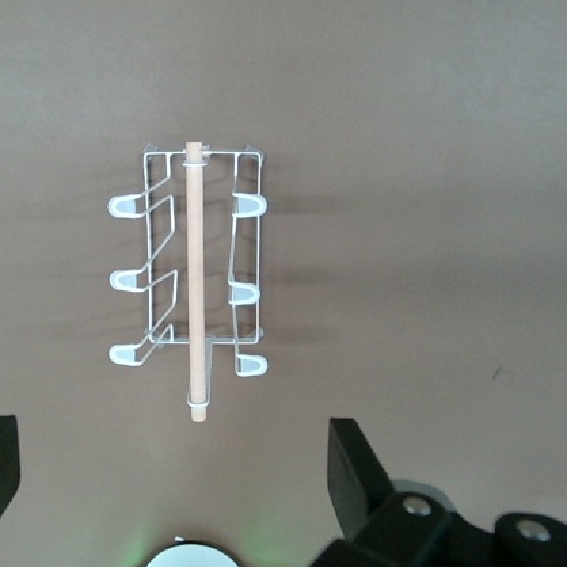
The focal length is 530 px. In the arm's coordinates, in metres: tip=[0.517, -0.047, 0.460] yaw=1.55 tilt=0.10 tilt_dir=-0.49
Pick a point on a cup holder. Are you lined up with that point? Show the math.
Cup holder: at (244, 293)
Going straight down, the gripper lands at: (215, 235)
Offset right in the picture ≈ 0.031 m
Offset up in the picture ≈ -0.030 m
Picture right, in the arm's axes = (cos(yaw), sin(yaw)) = (cos(1.55), sin(1.55)) = (0.021, 1.000)
Picture up, in the arm's axes = (-sin(yaw), cos(yaw)) = (-1.000, 0.021)
Move = offset right · picture right + offset up · picture up = 0.031 · (0.021, 1.000) + (-0.030) · (-1.000, 0.021) = (0.031, 0.030) m
Goal = tip + move = (0.517, -0.047) + (0.031, 0.030) = (0.548, -0.017) m
Length of the move = √(0.031² + 0.030²) = 0.043 m
Lined up (within 0.02 m)? 0.043 ≥ 0.02, so no
